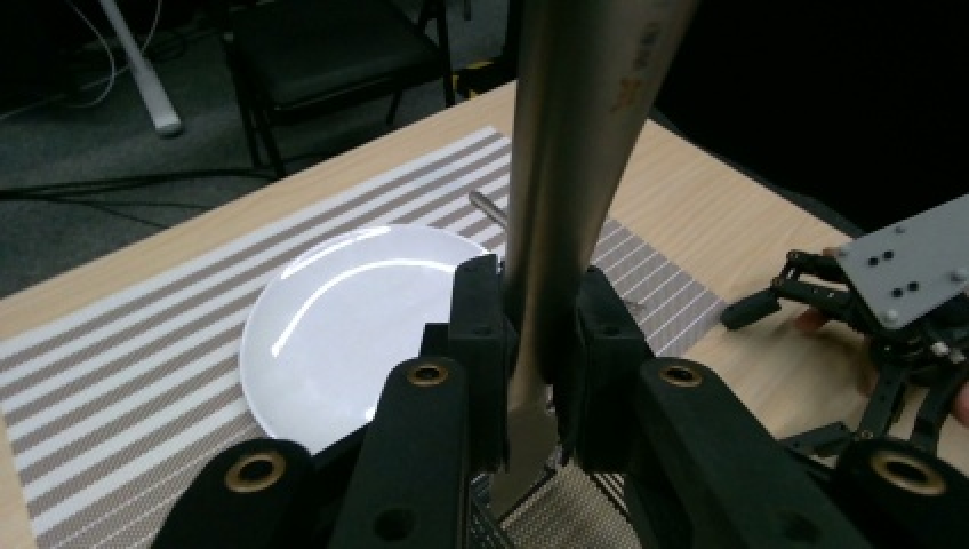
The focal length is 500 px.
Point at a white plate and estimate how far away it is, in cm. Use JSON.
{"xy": [355, 309], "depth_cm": 36.5}
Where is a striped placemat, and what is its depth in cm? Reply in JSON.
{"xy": [140, 378], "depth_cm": 33.0}
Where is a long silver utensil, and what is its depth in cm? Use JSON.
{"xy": [577, 138], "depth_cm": 5.4}
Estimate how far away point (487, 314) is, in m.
0.083
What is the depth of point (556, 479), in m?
0.302
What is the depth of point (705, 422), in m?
0.062
